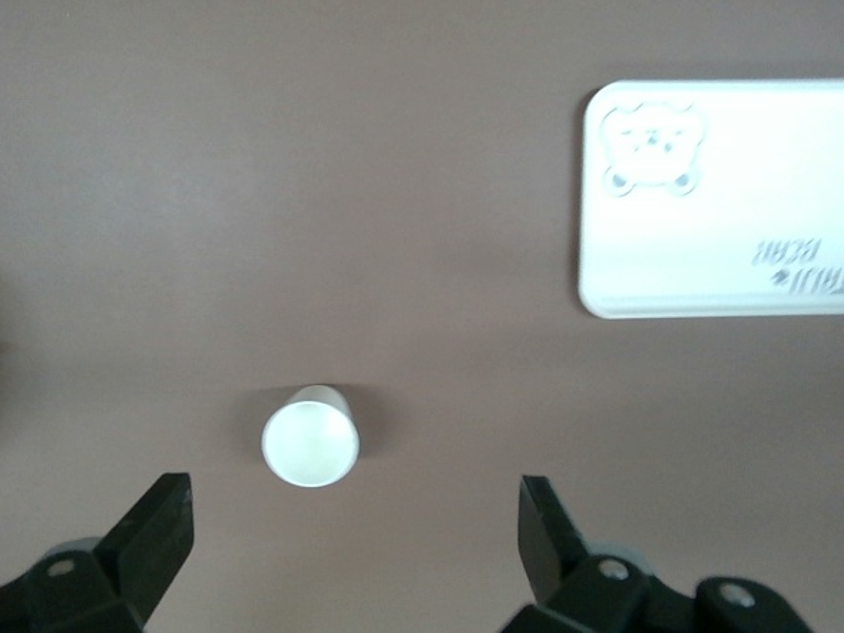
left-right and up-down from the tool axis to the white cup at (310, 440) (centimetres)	left: 5.8, down: 8.7
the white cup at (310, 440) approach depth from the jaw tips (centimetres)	29.9
